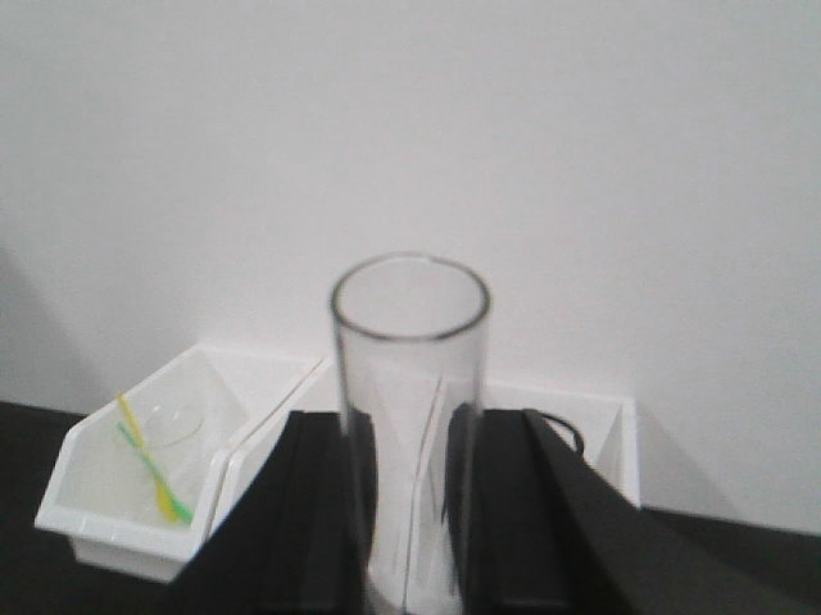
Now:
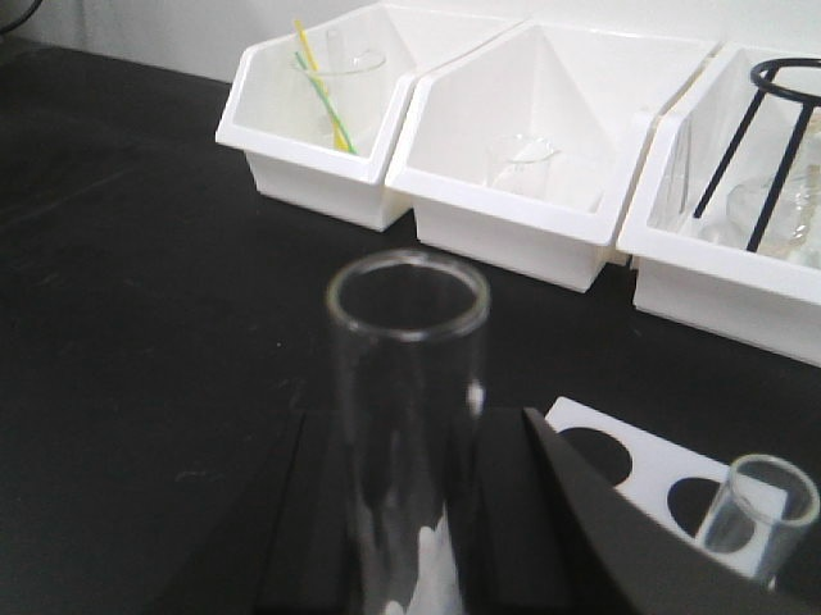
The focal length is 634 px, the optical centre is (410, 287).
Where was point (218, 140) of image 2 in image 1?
[39, 524]
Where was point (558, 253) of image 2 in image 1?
hidden
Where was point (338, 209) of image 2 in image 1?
[163, 572]
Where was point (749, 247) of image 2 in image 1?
hidden
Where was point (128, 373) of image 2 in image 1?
out of view
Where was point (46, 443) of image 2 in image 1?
out of view
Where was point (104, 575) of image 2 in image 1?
out of view
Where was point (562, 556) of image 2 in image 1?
on the gripper
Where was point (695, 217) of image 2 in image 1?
hidden
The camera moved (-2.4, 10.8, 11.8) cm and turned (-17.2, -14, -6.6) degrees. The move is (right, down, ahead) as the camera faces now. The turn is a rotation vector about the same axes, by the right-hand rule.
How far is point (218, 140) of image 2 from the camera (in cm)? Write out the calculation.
In image 1: (39, 524)
Lens distortion: small
With the camera's turn undone = (39, 524) rotated by (17.2, 14, 6.6) degrees = (227, 281)
Parallax in y = 281 − 140 = 141 px
Pixels from centre = 281 − 287 = -6 px
Depth = (focal length × move down − pixels from centre × move ahead) ÷ parallax = (634 × 10.8 − (-6) × 11.8) ÷ 141 = (6847.2 − (-70.8)) ÷ 141 = 6918 ÷ 141 = 49.1 cm
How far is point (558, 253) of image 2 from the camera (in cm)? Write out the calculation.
In image 1: hidden, so can't triangulate
Estimated depth ≈ 40.7 cm
